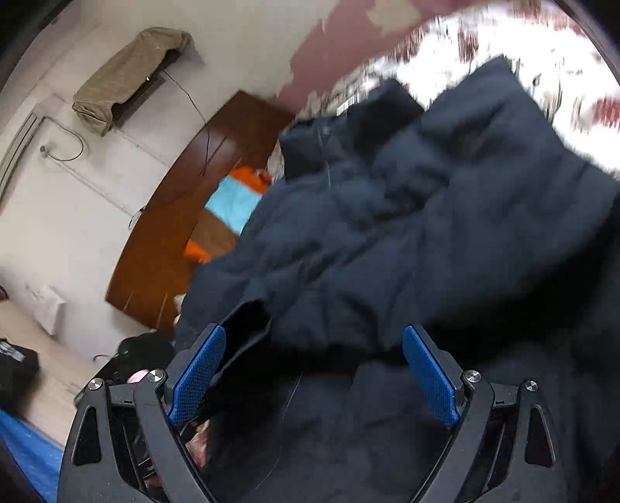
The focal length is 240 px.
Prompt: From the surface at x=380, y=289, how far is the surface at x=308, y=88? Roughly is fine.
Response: 52 in.

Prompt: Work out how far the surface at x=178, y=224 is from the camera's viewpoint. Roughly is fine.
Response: 40 in.

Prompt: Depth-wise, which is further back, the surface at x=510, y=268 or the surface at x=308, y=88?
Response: The surface at x=308, y=88.

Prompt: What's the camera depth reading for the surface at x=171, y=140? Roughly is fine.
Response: 41 in.

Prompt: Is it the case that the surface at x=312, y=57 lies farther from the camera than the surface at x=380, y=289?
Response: Yes.

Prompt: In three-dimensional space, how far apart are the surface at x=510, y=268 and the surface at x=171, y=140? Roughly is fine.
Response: 58 in.

